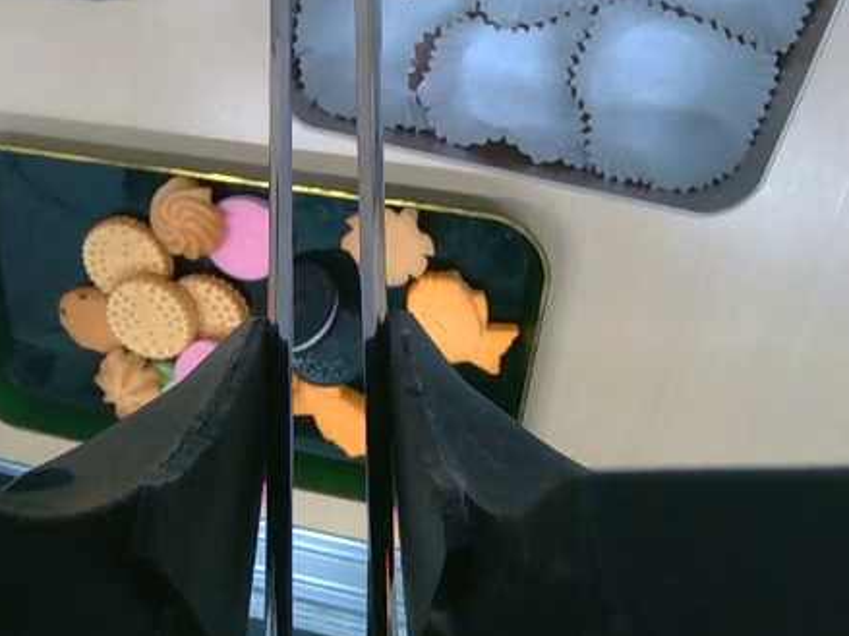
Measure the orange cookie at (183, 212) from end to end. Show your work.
Actual span ≈ 3.9 cm
Edges: (167, 182), (206, 254)
Span in pixels = √((206 - 167)² + (254 - 182)²) = 82 px
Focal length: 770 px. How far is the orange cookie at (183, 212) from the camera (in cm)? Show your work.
Depth = focal length · actual span / span in pixels = 770 · 3.9 / 82 = 36.6 cm
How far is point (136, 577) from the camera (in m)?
0.057
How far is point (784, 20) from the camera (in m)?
0.268
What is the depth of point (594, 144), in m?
0.299
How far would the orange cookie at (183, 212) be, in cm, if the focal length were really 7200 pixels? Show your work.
Depth = focal length · actual span / span in pixels = 7200 · 3.9 / 82 = 342.4 cm
